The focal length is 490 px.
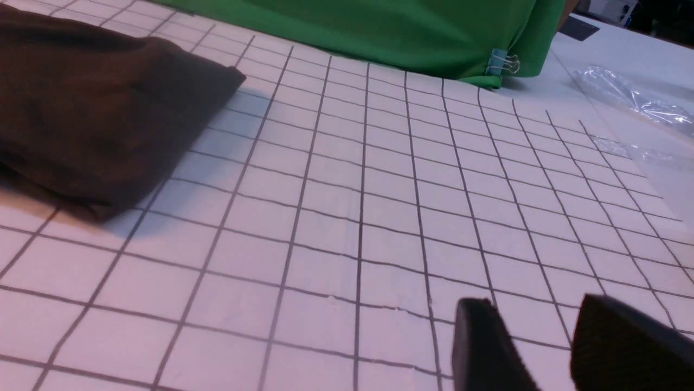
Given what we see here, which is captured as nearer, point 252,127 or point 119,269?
point 119,269

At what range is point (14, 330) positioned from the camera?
0.24 metres

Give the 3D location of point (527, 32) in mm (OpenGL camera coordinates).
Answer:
(215, 217, -624)

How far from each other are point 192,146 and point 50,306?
171 millimetres

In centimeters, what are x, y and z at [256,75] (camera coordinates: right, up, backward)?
(-10.5, 13.4, -51.3)

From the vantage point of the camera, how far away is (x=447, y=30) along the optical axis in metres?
0.59

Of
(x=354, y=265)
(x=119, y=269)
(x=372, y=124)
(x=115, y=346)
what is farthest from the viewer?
(x=372, y=124)

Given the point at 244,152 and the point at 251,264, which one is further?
the point at 244,152

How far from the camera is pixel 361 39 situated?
0.60 m

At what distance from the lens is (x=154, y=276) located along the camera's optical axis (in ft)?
0.94

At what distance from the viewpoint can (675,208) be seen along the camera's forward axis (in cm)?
50.5

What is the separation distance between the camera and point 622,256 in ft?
1.37

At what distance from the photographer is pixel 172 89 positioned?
382 mm

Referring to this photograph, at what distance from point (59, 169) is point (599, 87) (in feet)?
2.29

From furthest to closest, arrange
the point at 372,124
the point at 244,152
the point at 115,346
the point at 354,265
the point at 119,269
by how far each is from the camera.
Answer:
1. the point at 372,124
2. the point at 244,152
3. the point at 354,265
4. the point at 119,269
5. the point at 115,346

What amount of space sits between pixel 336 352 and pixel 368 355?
1.9cm

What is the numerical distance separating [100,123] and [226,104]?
134mm

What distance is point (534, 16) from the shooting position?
2.010 ft

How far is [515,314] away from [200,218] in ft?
0.73

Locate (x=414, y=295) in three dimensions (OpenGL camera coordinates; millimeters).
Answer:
(38, -60, -326)

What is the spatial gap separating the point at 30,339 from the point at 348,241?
0.19 metres

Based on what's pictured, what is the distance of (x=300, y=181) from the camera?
1.289 ft

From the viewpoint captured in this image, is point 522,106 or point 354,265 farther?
point 522,106
